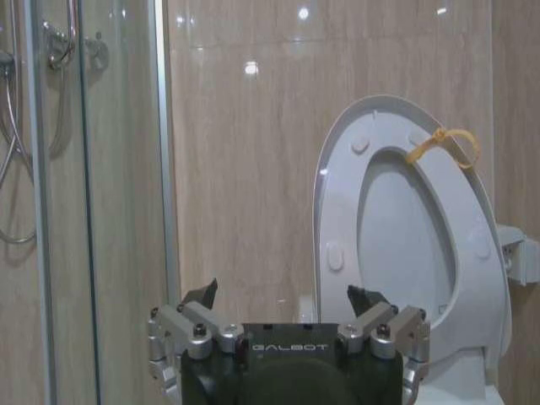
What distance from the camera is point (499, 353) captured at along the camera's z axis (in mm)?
544

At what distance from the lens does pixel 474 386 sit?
1.822ft

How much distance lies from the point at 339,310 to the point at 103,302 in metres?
0.49

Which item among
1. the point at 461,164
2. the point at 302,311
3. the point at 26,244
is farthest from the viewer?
the point at 26,244

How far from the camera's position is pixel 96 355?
518 millimetres

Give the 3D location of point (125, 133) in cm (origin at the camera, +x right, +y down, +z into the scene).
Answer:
(-37.3, -14.0, 69.6)

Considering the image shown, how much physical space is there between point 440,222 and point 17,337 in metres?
1.27

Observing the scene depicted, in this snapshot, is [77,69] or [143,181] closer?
[77,69]

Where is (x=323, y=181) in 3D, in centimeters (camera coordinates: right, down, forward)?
(11.4, -4.2, 60.8)

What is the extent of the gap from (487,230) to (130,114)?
33.72 inches

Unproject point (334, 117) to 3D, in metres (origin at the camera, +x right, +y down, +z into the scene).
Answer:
(0.204, -0.219, 0.897)

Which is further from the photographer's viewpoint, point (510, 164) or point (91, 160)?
point (510, 164)

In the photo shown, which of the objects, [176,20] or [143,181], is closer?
[143,181]

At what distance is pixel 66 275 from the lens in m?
0.49

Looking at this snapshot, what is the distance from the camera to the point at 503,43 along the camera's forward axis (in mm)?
856

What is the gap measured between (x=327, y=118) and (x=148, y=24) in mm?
616

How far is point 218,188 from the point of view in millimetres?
908

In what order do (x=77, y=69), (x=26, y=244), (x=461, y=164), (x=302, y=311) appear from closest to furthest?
(x=77, y=69) → (x=461, y=164) → (x=302, y=311) → (x=26, y=244)

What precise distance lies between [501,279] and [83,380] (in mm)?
817

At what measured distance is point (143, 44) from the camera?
817 mm

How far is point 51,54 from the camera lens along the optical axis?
46.1 cm

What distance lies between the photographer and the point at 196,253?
90.9cm

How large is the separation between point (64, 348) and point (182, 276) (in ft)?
1.41
